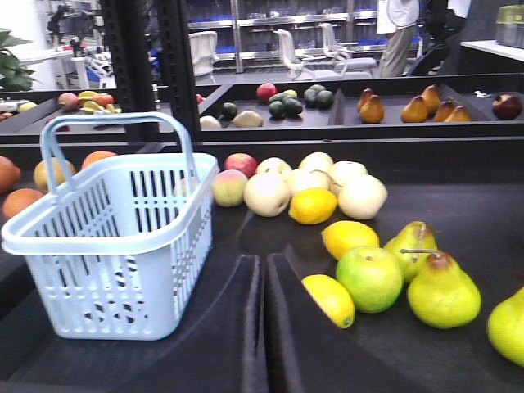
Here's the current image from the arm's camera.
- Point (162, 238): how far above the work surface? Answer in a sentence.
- Its height is 0.15 m.
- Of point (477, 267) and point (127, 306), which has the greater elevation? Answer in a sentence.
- It's point (127, 306).
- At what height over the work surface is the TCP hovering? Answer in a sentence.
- I'd estimate 0.28 m.
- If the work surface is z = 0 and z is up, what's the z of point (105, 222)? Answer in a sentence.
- It's 0.06 m up.
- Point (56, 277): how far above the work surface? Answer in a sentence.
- It's 0.10 m up.
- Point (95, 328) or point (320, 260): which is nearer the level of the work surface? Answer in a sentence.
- It's point (320, 260).
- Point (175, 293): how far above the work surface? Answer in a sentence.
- It's 0.05 m up.
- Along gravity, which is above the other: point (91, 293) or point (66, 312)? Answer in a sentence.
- It's point (91, 293).
